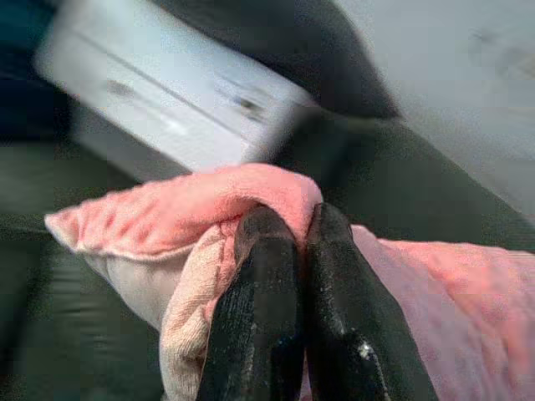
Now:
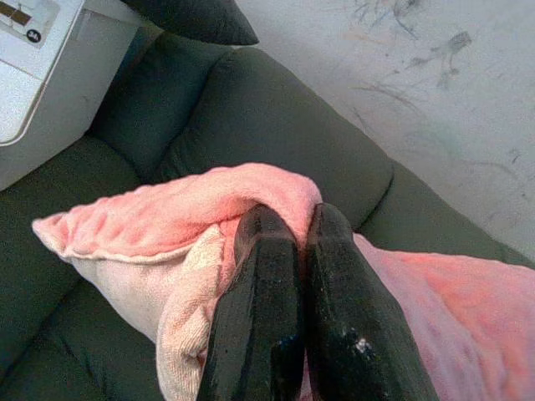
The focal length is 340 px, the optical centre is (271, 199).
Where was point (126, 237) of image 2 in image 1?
moved
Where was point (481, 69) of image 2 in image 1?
out of view
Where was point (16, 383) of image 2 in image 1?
hidden
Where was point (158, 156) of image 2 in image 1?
hidden
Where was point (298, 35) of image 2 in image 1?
[441, 113]
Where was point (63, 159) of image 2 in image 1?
hidden
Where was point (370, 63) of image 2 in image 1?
[519, 140]
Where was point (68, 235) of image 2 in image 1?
moved
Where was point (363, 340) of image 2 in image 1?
on the gripper
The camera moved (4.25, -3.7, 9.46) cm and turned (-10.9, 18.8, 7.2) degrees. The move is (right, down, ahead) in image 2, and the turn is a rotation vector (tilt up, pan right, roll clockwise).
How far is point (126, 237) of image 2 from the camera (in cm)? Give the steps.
Match in image 1: it moved, so can't triangulate
Estimated depth ≈ 15.2 cm
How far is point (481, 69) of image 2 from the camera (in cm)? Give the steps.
Match in image 1: out of view, so can't triangulate
Estimated depth ≈ 101.3 cm
